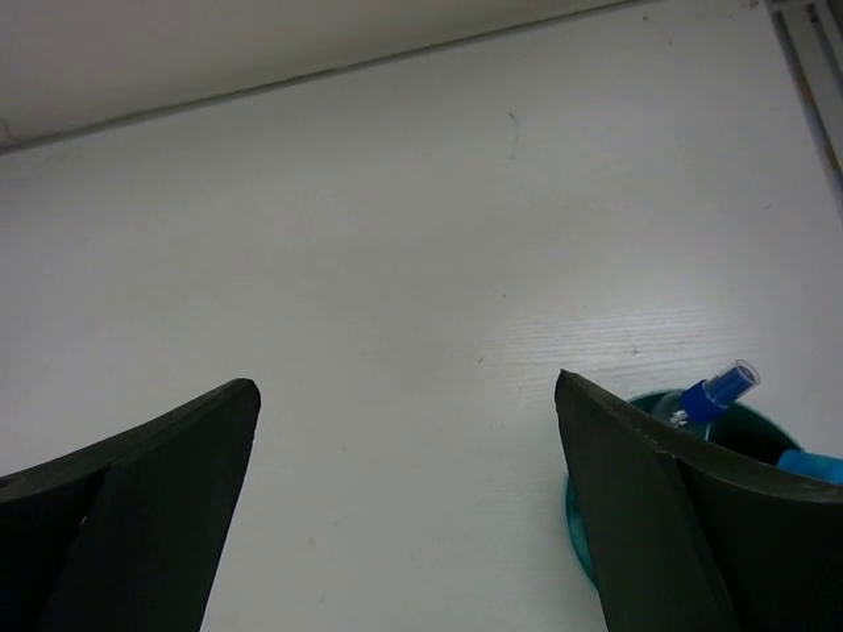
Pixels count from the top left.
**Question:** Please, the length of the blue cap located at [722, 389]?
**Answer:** Approx. 4.4 cm

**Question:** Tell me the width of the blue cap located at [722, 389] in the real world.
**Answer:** Approx. 1.8 cm

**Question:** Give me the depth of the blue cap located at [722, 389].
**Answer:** Approx. 29.4 cm

